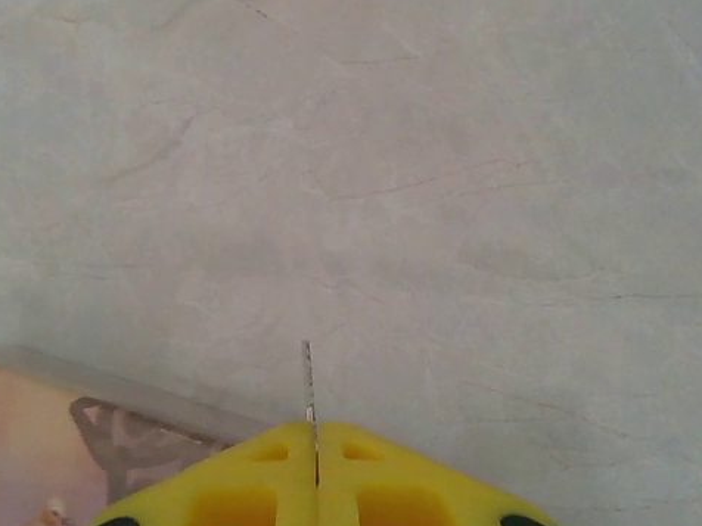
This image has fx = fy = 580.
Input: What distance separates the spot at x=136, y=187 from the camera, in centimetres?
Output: Approximately 29.2 centimetres.
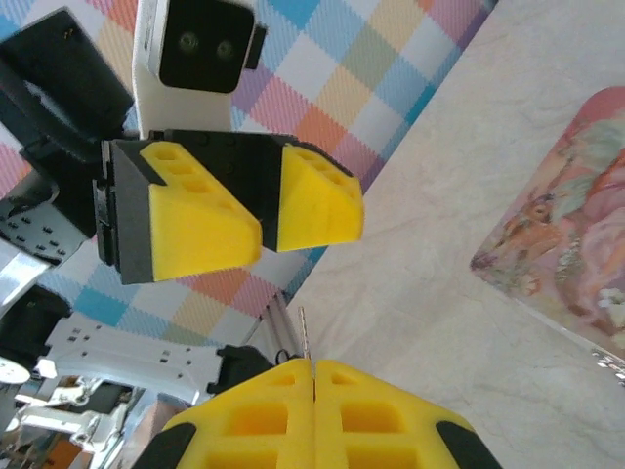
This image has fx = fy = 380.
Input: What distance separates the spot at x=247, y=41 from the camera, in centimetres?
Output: Approximately 17.9 centimetres.
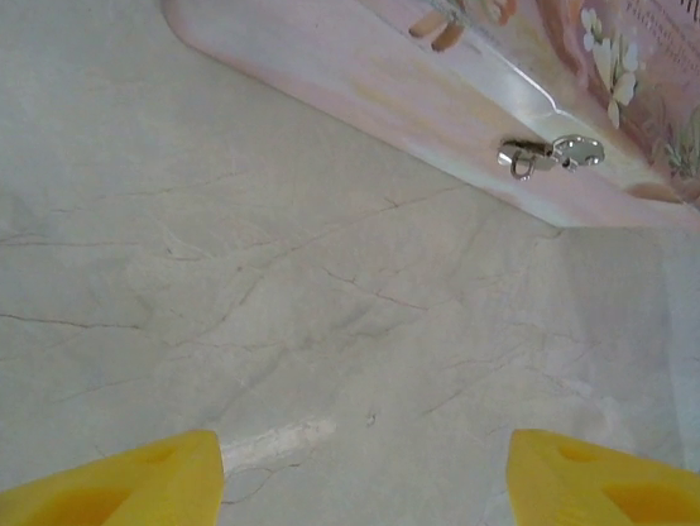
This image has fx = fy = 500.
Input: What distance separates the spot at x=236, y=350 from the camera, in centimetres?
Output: Approximately 17.9 centimetres.
